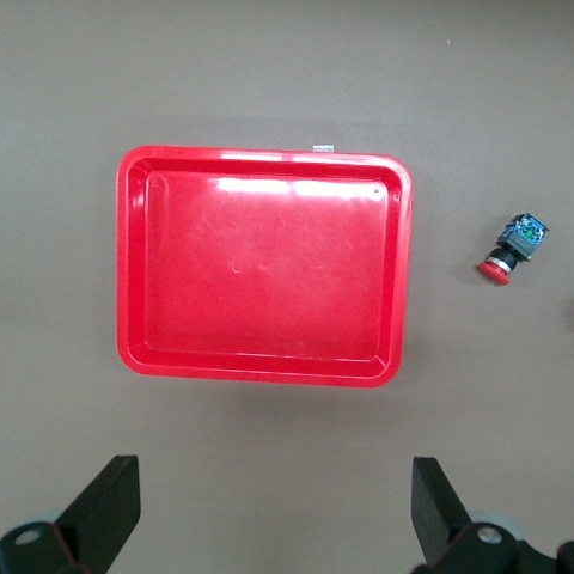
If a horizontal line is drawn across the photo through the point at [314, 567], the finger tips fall above it.
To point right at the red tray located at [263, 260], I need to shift 41 millimeters to the left and 66 millimeters up.
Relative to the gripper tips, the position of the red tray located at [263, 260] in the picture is higher.
